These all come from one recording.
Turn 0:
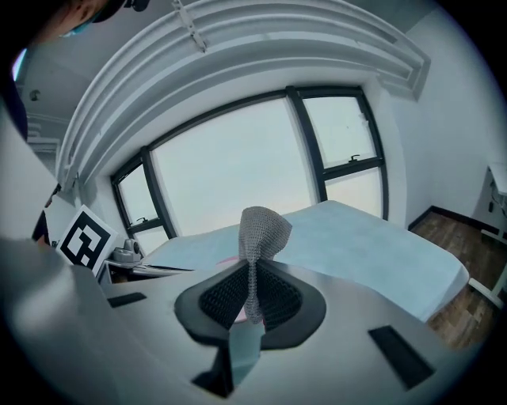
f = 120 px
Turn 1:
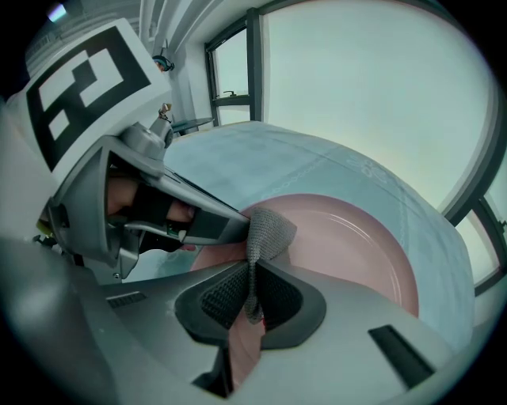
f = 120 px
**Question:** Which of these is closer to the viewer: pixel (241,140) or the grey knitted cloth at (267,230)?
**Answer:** The grey knitted cloth at (267,230)

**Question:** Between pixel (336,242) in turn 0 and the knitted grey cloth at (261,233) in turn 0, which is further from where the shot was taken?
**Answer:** Pixel (336,242) in turn 0

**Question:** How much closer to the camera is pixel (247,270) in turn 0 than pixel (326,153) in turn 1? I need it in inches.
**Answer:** 9.9 in

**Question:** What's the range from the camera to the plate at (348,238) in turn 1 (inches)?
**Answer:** 5.2 in

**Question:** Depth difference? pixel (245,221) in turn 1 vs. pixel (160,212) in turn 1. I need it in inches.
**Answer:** 1.8 in

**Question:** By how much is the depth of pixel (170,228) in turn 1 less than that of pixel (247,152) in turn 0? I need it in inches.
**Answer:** 38.7 in

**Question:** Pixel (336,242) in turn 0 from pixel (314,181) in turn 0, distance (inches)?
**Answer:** 30.3 in

